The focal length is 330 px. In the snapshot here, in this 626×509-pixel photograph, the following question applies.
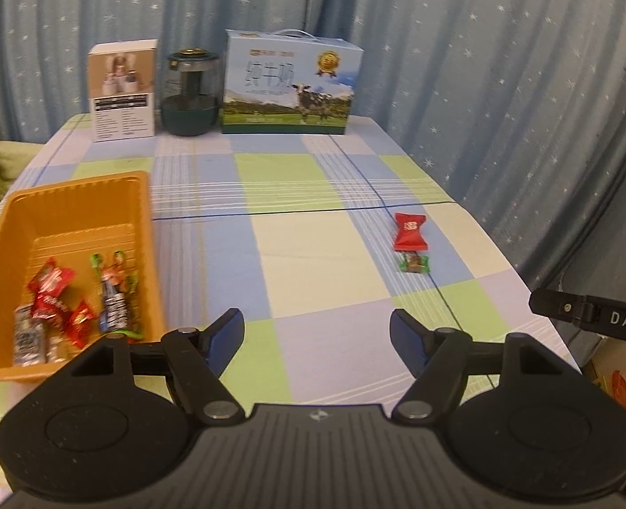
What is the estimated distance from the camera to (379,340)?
0.349 metres

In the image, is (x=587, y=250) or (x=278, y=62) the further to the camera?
(x=587, y=250)

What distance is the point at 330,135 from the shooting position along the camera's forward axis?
70.5cm

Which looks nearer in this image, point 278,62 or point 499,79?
point 278,62

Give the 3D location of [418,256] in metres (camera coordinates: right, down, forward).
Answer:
(0.144, 0.003, 0.438)

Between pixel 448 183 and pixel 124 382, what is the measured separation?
1102mm

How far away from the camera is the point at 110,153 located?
514 millimetres

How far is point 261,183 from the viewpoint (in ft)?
1.707

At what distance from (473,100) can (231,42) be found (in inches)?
27.68

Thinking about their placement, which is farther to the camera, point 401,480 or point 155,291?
point 155,291

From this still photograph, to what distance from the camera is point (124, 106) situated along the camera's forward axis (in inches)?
20.28

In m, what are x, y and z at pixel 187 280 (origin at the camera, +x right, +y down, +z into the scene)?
(-0.143, 0.031, 0.359)

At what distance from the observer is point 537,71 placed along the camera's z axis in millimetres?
752

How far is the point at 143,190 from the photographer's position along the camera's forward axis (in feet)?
1.180

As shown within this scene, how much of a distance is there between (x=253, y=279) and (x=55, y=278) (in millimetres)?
231

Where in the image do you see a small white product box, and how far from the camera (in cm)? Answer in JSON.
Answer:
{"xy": [123, 89], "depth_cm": 49.1}

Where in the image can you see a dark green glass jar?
(190,95)

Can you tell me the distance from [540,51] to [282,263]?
1.017 m

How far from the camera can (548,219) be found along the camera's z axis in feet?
3.290
